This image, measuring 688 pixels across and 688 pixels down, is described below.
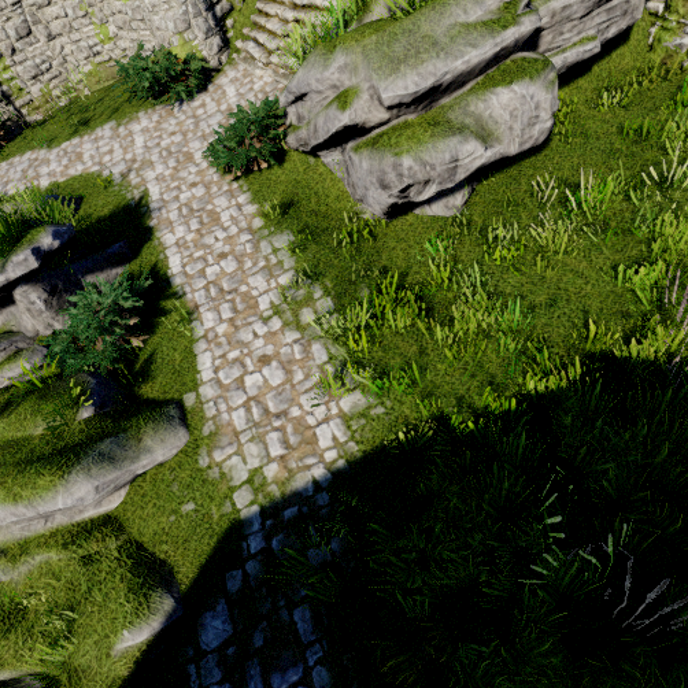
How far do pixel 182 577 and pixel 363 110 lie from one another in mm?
7174

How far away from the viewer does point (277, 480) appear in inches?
217

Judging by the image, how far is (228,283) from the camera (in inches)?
312

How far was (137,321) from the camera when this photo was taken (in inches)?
299

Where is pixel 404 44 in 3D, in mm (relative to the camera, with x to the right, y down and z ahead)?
(873, -4267, 6621)

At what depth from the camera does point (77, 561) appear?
536cm

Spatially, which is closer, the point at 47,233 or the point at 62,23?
the point at 47,233

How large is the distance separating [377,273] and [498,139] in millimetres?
2763

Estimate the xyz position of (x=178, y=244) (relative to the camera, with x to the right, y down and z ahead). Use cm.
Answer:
(-333, -197, 897)

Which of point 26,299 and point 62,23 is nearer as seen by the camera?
point 26,299

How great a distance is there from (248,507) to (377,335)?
2.99 metres

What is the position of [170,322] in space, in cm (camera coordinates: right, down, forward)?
(-304, -35, 770)

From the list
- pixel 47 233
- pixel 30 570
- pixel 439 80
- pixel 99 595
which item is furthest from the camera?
pixel 47 233

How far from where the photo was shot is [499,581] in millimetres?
4207

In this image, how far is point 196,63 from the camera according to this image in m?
12.8

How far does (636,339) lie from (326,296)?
14.1ft

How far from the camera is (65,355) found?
717 cm

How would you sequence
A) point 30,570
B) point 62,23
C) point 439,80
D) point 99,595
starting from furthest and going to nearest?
point 62,23, point 439,80, point 30,570, point 99,595

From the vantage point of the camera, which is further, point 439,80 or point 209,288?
point 209,288

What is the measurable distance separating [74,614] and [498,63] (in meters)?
9.57

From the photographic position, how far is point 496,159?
23.7 feet

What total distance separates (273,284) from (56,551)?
16.2ft

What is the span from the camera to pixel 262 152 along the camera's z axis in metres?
9.23
